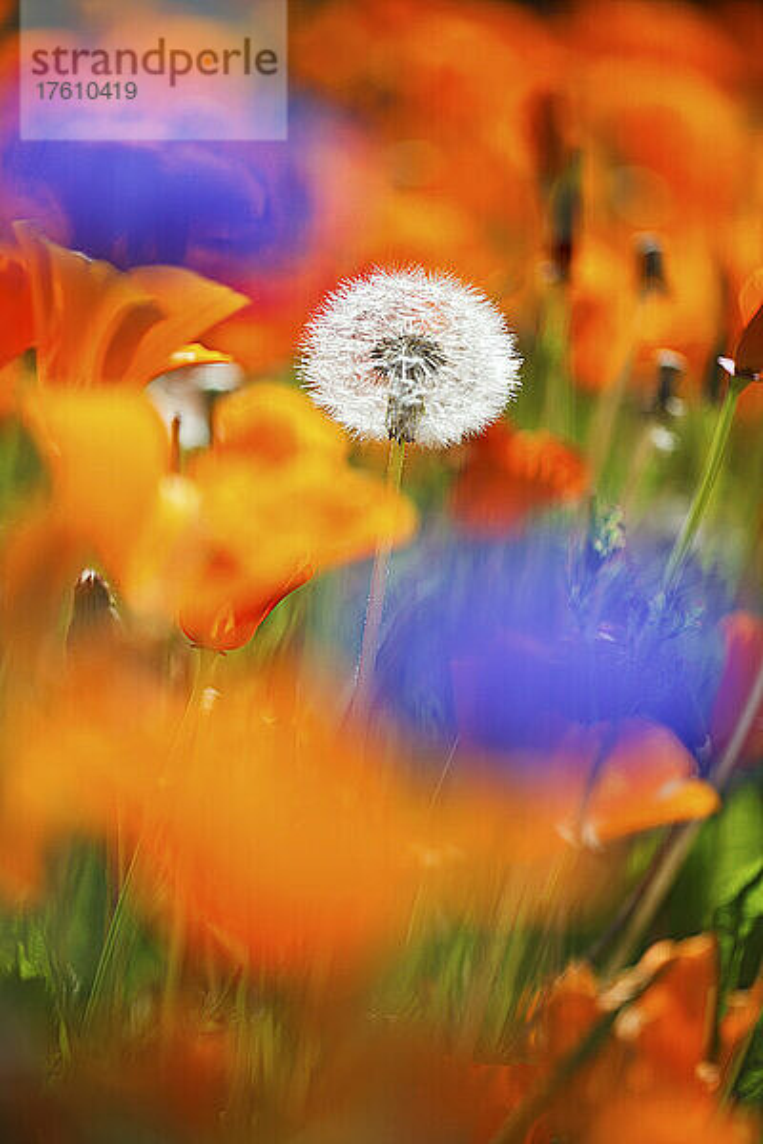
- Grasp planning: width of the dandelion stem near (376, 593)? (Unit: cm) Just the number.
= 0.3
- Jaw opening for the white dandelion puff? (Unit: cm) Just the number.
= 4.3
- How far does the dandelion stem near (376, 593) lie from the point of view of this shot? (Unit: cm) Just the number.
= 40.5
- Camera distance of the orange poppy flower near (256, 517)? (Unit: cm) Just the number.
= 40.3
